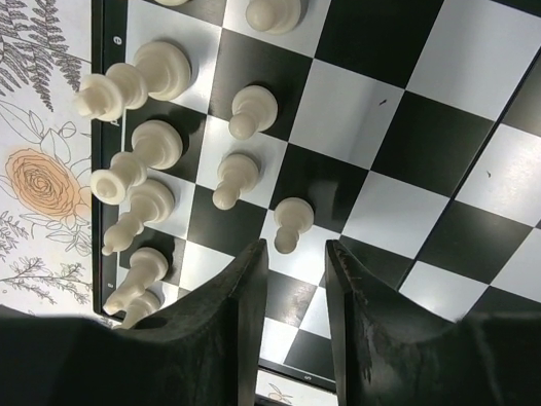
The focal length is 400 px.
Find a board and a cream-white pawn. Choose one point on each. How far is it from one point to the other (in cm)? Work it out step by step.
Board: pixel (445, 137), depth ≈ 13.7 cm
Cream-white pawn: pixel (292, 214), depth ≈ 15.5 cm
Offset across the image ≈ 5.9 cm
Depth offset = 15.5 - 13.7 = 1.8 cm
Straight-line distance = √(offset across the image² + depth offset²) = √(5.9² + 1.8²) = 6.2 cm
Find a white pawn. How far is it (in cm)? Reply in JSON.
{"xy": [275, 6], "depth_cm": 11.5}
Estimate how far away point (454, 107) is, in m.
0.13
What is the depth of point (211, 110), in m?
0.15
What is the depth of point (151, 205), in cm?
16.2
